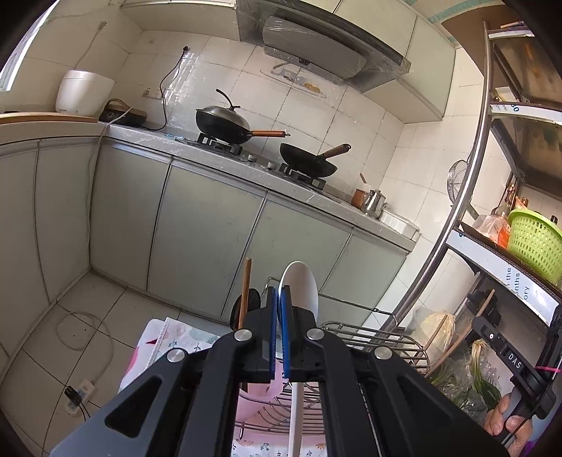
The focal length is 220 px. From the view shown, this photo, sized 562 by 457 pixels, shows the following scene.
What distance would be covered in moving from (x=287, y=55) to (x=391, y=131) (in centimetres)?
88.9

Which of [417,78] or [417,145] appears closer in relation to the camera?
[417,78]

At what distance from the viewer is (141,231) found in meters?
0.794

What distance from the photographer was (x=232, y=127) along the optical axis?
34.41 inches

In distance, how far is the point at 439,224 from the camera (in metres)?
0.828

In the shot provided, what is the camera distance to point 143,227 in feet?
2.592

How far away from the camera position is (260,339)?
0.264 ft

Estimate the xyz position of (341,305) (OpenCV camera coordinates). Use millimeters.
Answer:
(320, 344, 1049)

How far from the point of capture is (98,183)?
68.3 centimetres

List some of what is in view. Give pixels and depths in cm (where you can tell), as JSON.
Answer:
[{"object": "flowered cloth", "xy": [175, 338], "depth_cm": 33.0}, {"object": "white spoon", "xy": [300, 292], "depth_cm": 13.6}, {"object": "wire rack", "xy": [379, 343]}, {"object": "wooden handle", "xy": [244, 292]}]

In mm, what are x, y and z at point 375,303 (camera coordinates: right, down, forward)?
(530, 356, 1074)

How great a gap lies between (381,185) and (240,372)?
158.7cm

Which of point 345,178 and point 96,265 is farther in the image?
point 345,178

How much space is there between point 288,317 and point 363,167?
1.482 meters

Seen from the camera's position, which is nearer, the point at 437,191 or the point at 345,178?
the point at 437,191

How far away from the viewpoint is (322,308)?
3.418 feet

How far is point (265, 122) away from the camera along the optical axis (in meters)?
1.197

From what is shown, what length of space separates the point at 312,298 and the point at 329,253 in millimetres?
813
